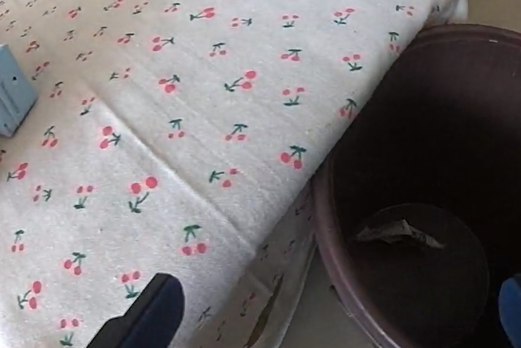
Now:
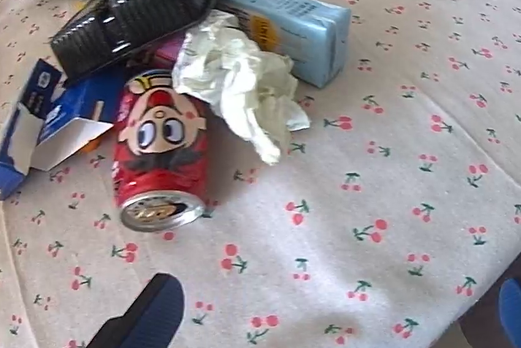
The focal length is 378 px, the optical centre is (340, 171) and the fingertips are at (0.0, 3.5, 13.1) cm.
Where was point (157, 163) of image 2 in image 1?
out of view
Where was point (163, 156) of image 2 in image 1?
out of view
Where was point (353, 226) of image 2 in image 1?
[17, 293]
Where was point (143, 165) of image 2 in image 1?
out of view
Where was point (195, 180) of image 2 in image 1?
out of view
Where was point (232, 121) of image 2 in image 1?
out of view
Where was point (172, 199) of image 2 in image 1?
out of view
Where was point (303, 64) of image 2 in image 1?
out of view
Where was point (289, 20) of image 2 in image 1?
out of view
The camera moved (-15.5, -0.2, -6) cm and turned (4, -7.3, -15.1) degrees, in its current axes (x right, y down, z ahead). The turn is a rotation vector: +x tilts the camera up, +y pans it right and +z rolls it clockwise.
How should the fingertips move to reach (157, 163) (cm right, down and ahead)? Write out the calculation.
Match in image 1: out of view, so can't triangulate
Estimated depth ≈ 16.8 cm
Right of the camera ≈ -8.9 cm
Down from the camera ≈ -0.4 cm
Offset = (right, down, depth) - fingertips = (-8.9, -0.4, 16.8) - (0.0, 3.5, 13.1) = (-8.9, -3.9, 3.7) cm
If I closed now, would that point be between the fingertips? no
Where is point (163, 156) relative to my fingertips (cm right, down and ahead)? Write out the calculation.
Match in image 1: out of view, so can't triangulate
Estimated depth ≈ 17.0 cm
Right of the camera ≈ -8.6 cm
Down from the camera ≈ -0.7 cm
Offset = (right, down, depth) - fingertips = (-8.6, -0.7, 17.0) - (0.0, 3.5, 13.1) = (-8.6, -4.2, 3.9) cm
If I closed now, would that point be between the fingertips? no
